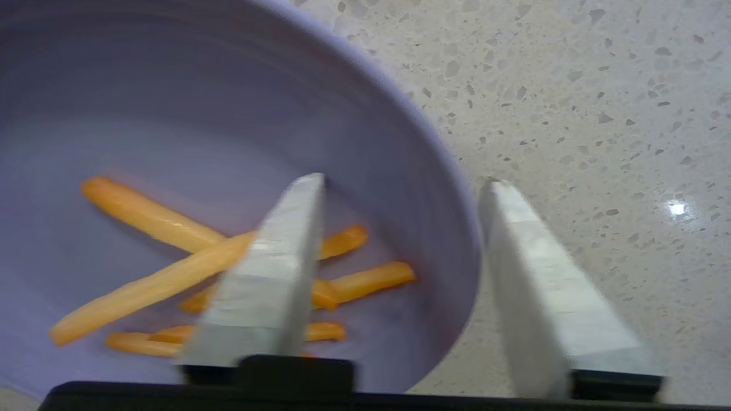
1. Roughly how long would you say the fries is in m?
0.047 m
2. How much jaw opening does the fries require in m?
0.012 m
